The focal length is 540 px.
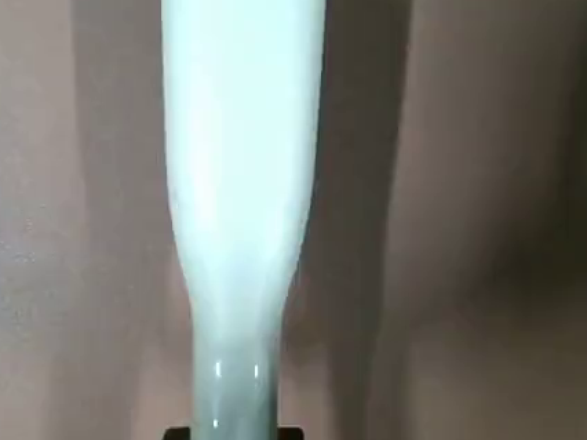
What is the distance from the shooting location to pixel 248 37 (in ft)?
0.375

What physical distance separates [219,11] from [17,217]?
117 millimetres

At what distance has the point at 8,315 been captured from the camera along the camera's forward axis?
191 millimetres

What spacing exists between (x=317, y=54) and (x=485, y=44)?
0.087 m

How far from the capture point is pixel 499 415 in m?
0.211

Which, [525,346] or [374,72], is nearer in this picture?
[374,72]

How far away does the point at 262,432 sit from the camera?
0.122 meters

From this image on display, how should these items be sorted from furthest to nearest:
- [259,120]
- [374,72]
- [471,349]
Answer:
[471,349], [374,72], [259,120]

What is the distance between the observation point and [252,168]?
0.116 metres

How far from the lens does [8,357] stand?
0.634ft

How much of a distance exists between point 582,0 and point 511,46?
2.6cm

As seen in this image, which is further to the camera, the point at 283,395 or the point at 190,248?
the point at 283,395

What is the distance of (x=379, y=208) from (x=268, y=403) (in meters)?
0.092

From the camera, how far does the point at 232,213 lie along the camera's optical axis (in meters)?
0.116

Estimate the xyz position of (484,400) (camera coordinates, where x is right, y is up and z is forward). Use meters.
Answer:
(0.076, -0.072, 0.210)

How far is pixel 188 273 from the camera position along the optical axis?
12.1 centimetres

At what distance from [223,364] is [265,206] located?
0.037m

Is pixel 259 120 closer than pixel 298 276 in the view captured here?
Yes

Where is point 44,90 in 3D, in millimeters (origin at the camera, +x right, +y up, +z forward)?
(-84, 43, 179)

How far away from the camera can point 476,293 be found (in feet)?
0.660

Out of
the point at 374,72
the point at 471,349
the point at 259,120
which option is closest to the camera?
the point at 259,120

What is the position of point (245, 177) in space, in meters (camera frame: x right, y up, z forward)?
(-0.010, 0.009, 0.116)

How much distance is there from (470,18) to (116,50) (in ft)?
0.386
